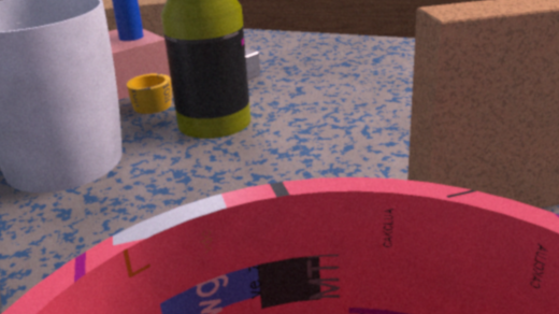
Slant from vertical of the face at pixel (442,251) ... 0 deg
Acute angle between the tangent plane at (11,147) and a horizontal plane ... 85 deg
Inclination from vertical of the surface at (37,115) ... 4 deg
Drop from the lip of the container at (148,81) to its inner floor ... 16 millimetres
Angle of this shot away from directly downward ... 61 deg
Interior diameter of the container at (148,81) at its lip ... 25 millimetres
